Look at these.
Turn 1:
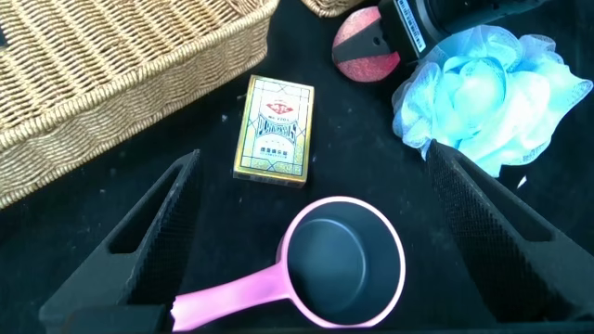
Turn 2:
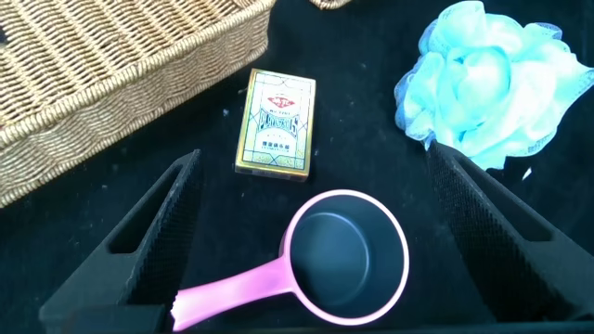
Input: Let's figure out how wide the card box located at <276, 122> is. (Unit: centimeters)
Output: 6
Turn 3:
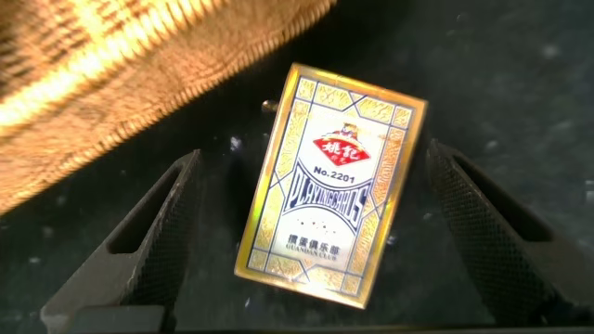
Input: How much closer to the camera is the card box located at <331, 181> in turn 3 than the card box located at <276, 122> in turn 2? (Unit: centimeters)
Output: 13
